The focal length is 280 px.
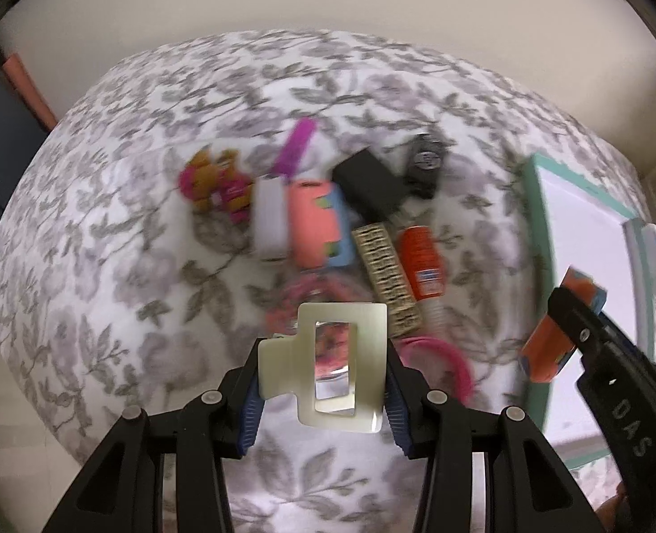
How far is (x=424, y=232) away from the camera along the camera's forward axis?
184 mm

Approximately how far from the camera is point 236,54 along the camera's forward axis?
0.32m

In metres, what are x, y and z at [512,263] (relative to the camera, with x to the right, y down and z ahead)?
(0.156, -0.004, 0.196)

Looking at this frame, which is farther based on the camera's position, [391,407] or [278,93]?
[278,93]

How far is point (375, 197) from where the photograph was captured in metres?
0.19

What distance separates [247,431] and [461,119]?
0.33m

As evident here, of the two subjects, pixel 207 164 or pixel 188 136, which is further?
pixel 188 136

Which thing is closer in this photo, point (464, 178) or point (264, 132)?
point (464, 178)

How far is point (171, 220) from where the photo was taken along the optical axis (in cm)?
21.3

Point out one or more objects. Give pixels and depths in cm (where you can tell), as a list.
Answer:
- patterned clip [384,272]: 17.9 cm
- cream rectangular hair clip [329,361]: 15.2 cm
- floral cloth [112,254]: 20.3 cm
- orange tube [422,263]: 17.8 cm
- white ring [370,367]
- tray [536,218]: 19.4 cm

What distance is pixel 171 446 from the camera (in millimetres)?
58

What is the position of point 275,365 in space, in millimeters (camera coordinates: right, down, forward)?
(-19, 36, 94)

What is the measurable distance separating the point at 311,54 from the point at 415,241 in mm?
321

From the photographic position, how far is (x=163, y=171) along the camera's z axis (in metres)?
0.23

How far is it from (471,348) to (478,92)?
32.9 centimetres

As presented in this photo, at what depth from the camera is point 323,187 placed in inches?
7.70

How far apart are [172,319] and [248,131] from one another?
194mm

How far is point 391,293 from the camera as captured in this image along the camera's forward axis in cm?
17.5
